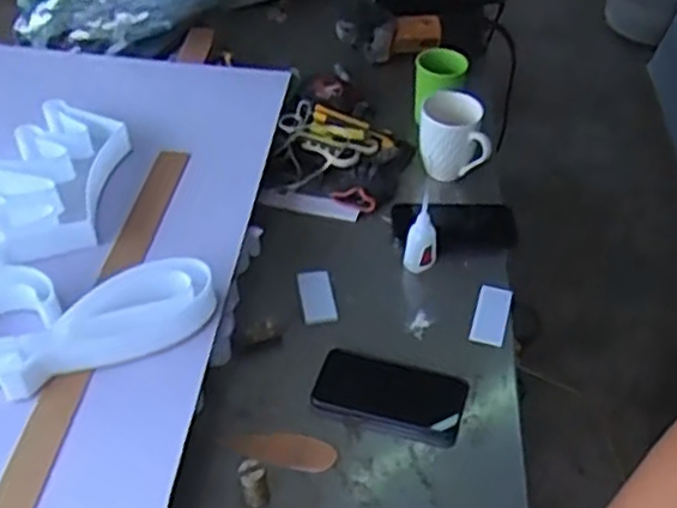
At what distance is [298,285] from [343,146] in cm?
23.9

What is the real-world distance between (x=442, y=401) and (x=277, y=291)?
250 mm

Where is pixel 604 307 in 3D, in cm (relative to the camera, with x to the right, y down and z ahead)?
(65.9, 13.1, 189.3)

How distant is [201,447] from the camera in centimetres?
82.6

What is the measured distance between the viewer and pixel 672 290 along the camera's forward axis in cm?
199.1

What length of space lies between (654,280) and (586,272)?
0.211 meters

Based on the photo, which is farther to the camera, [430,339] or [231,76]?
[231,76]

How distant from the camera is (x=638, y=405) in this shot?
5.789ft

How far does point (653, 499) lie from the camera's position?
1.240ft

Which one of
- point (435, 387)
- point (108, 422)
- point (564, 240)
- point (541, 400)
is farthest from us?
point (564, 240)

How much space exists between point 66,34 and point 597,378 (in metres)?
1.294

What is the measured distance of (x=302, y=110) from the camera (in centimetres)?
116.1

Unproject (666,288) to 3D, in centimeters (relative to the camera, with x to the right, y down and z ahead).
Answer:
(85.7, 8.7, 198.1)

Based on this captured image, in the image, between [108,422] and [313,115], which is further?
[313,115]

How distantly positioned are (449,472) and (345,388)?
145mm

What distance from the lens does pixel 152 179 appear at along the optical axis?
3.437ft

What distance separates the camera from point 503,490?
777 mm

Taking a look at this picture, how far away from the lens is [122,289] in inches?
33.03

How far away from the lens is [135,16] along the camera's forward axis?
1.234 metres

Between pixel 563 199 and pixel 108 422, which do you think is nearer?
pixel 108 422

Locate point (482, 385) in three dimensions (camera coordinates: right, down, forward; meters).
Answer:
(0.162, 0.148, 0.871)

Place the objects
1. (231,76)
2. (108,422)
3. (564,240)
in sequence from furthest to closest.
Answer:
(564,240)
(231,76)
(108,422)

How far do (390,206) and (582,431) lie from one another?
911 mm
